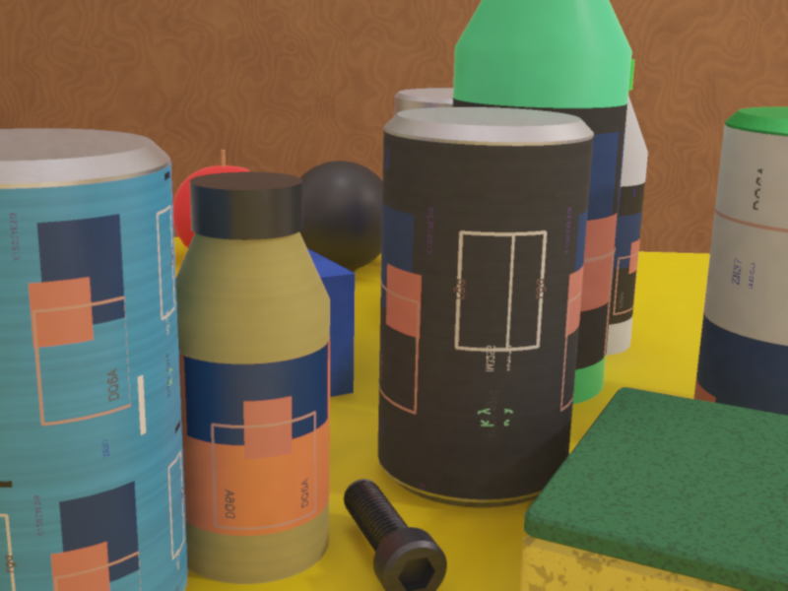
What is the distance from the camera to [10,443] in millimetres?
215

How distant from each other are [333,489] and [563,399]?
82 mm

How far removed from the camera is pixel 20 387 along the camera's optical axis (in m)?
0.212

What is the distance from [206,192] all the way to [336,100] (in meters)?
0.667

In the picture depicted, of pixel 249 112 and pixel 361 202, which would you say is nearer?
pixel 361 202

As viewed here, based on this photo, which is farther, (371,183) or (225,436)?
(371,183)

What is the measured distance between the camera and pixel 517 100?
0.370 meters

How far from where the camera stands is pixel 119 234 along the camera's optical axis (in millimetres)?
216

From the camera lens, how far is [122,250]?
0.217 metres

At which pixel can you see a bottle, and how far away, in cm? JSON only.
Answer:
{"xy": [253, 382], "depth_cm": 25.8}

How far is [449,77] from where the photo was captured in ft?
2.932

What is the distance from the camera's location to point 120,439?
227 mm

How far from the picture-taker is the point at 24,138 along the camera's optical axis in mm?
238

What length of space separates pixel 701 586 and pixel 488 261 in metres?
0.109

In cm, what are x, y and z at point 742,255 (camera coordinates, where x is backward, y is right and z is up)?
(-34.0, 11.9, 1.4)

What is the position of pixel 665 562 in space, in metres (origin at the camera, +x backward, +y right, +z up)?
(-0.230, 0.063, -0.062)

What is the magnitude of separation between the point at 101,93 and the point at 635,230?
2.012 ft

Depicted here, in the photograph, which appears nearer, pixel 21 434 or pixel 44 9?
pixel 21 434

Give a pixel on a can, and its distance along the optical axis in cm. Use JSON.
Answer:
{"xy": [480, 299], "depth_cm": 29.6}
